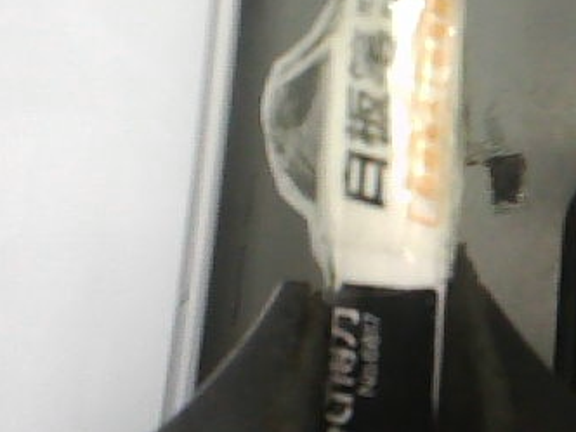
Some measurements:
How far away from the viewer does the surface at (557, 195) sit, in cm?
~104.4 cm

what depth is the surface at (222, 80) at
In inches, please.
~17.8 in

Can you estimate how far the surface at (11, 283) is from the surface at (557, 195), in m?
~0.807 m

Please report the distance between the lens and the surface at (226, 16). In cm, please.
~45.2 cm

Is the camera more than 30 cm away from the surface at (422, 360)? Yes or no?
no

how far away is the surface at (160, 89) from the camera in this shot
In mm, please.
~430 mm

